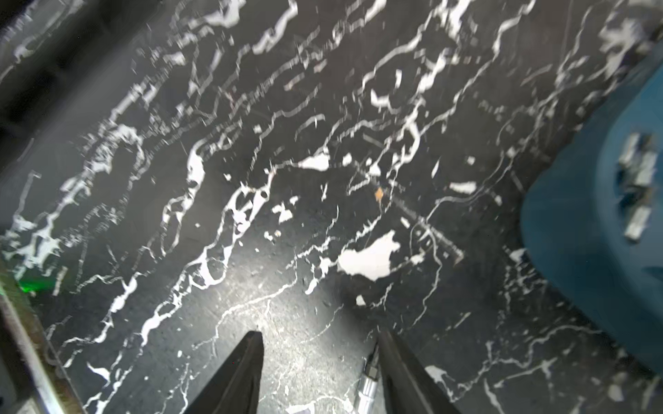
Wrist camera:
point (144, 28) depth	23 cm
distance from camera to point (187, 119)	20 cm
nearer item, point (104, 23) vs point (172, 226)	point (172, 226)
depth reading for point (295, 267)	16 cm
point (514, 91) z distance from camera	16 cm
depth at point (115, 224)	19 cm
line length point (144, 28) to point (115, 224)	18 cm
